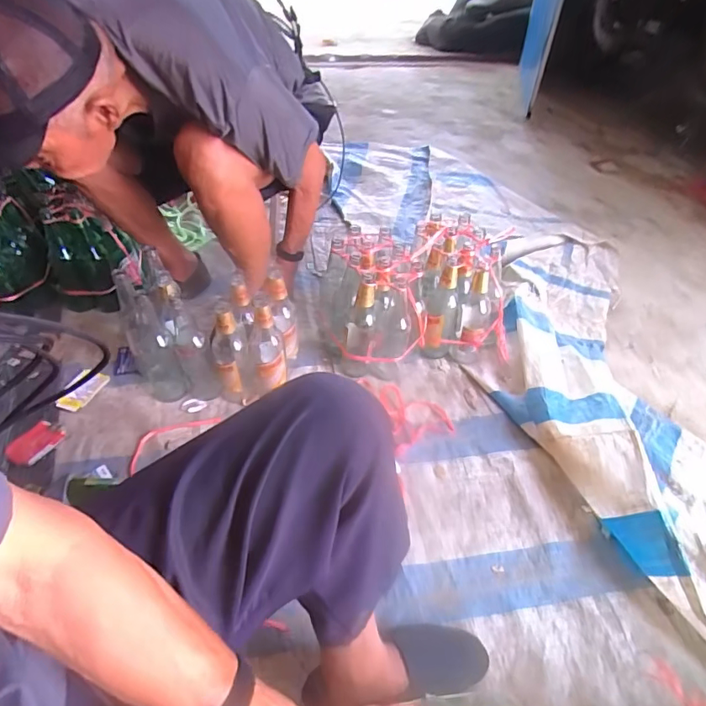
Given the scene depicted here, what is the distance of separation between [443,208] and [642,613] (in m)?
1.34

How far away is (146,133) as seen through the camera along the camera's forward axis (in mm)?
827

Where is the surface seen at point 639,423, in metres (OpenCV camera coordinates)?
(0.614, 0.151, 1.033)

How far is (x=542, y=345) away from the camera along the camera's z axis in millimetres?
1116

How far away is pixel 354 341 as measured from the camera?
1044 millimetres

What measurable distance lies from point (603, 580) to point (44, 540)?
81.7cm

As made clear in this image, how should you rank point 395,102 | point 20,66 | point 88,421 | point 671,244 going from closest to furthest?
1. point 20,66
2. point 88,421
3. point 671,244
4. point 395,102

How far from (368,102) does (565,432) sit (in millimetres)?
2220

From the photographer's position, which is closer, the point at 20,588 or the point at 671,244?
the point at 20,588

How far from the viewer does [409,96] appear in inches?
101.82

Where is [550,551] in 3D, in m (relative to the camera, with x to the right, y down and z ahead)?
(0.335, 0.336, 0.815)

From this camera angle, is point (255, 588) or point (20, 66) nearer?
point (255, 588)

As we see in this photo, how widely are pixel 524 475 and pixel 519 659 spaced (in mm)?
321

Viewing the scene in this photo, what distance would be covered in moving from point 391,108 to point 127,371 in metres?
2.03

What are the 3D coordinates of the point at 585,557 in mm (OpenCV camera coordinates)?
(391, 344, 809)

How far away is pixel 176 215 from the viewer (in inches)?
59.37

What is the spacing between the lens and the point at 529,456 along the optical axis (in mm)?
957

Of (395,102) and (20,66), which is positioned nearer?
(20,66)

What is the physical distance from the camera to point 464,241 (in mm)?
1082

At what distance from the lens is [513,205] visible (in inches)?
68.30

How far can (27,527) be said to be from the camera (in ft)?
0.91

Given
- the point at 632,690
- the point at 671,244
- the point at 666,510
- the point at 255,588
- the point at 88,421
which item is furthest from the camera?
the point at 671,244

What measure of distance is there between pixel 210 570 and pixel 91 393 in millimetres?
772
